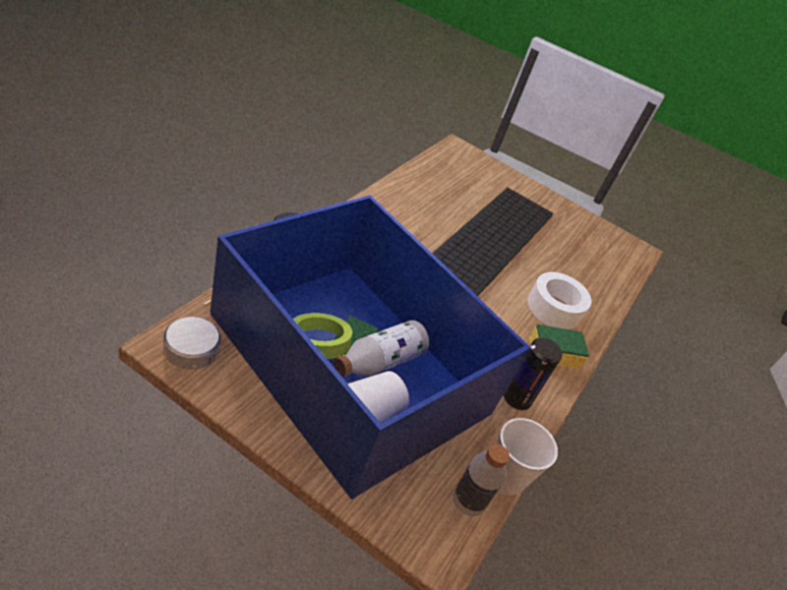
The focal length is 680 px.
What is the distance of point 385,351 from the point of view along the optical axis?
1.060 metres

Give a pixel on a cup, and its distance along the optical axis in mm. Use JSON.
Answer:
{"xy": [526, 450], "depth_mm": 1042}

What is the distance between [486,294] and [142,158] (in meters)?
1.695

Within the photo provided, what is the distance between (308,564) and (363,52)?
2.866m

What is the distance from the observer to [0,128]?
2443 millimetres

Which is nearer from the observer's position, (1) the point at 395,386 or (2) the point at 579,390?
(1) the point at 395,386

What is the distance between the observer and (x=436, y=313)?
3.780 ft

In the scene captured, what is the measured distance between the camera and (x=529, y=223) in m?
1.552

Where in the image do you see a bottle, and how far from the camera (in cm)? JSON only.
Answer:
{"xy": [481, 481], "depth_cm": 92.7}

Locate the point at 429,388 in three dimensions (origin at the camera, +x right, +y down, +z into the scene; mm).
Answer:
(60, 157, 1134)

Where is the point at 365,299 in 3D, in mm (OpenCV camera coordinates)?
(-52, 8, 1252)

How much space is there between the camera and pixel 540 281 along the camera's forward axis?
1.351 metres

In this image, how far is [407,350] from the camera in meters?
1.091

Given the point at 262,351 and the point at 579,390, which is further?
the point at 579,390

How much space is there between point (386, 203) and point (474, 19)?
3153 mm

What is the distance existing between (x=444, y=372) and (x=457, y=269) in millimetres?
272

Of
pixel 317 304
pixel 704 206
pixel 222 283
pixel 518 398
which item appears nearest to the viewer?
pixel 222 283

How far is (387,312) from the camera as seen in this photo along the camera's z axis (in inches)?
48.90

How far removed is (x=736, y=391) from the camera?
2428mm
